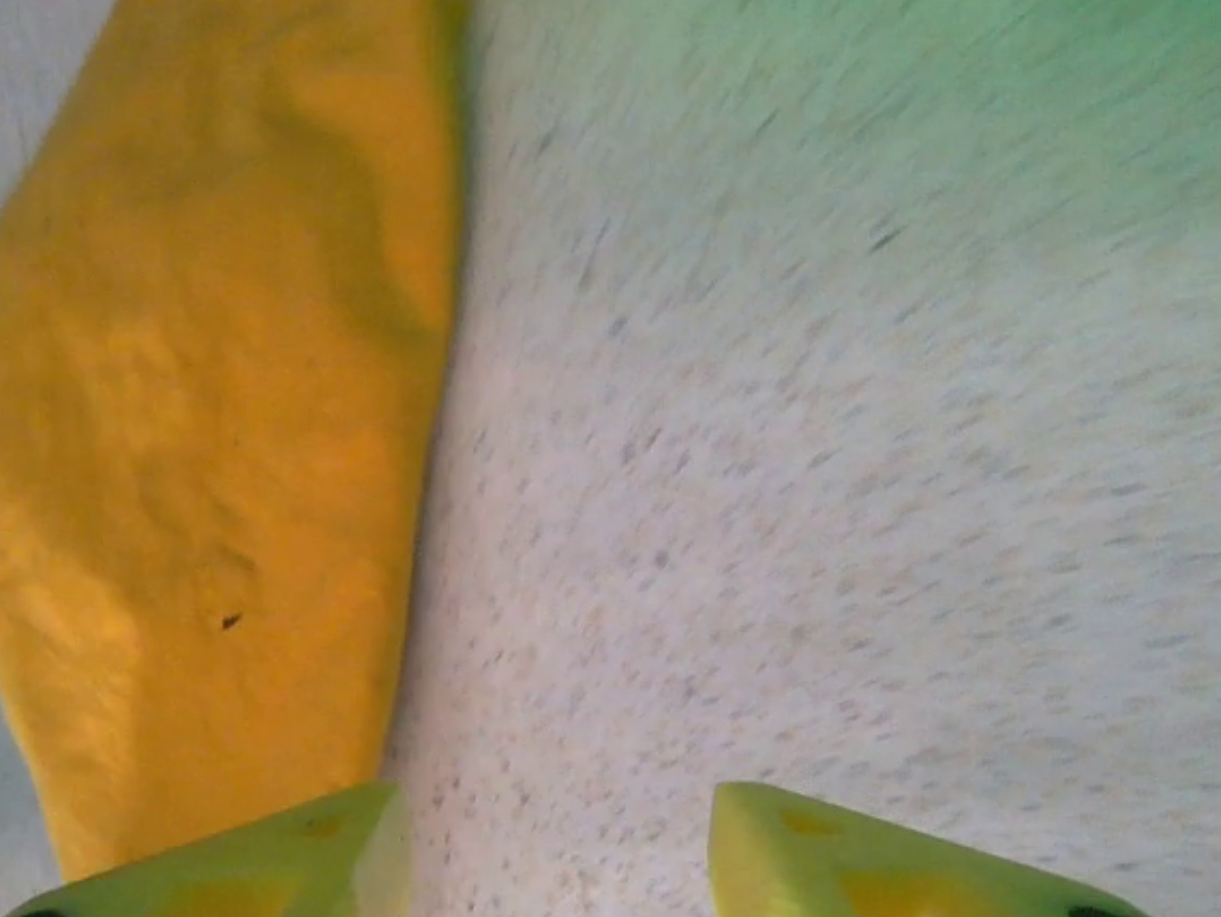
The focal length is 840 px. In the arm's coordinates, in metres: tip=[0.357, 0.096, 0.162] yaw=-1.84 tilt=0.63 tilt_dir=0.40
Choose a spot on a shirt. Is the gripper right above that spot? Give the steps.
Shirt: at (200, 397)
Going straight down, the gripper lands at: (778, 652)
Offset right in the image ~ -0.169 m
Offset up in the image ~ 0.076 m
Image right, in the arm's axes = (cos(yaw), sin(yaw)) = (cos(-1.84), sin(-1.84)) = (-0.266, -0.964)
Image up, in the arm's axes = (-sin(yaw), cos(yaw)) = (0.964, -0.266)
Move = offset right * image right + offset up * image up = -0.169 * (-0.266, -0.964) + 0.076 * (0.964, -0.266) = (0.118, 0.143) m
New position = tip + move = (0.357, 0.096) + (0.118, 0.143) = (0.475, 0.239) m
Length of the move = sqrt(0.118**2 + 0.143**2) = 0.185 m
Lined up (within 0.02 m)? 0.185 >= 0.02, so no
